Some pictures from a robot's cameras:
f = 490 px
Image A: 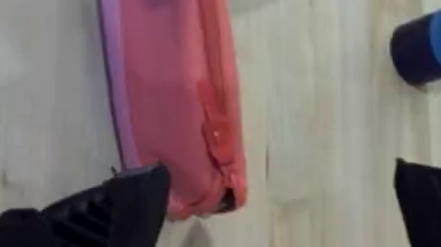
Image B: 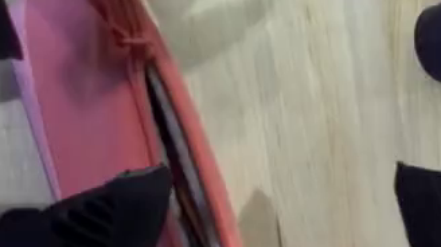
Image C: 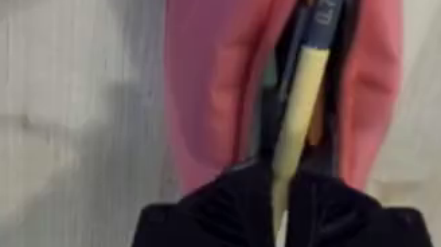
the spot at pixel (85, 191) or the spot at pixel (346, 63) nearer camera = the spot at pixel (346, 63)
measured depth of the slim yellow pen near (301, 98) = 7.1 inches
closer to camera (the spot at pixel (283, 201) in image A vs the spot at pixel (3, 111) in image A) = the spot at pixel (3, 111) in image A
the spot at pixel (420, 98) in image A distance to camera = 21.8 inches
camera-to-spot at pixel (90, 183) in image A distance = 14.8 inches
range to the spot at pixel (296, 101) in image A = 18.6 inches
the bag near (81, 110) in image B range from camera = 10.1 inches
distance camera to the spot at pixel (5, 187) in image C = 11.5 inches
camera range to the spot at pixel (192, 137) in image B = 9.6 inches
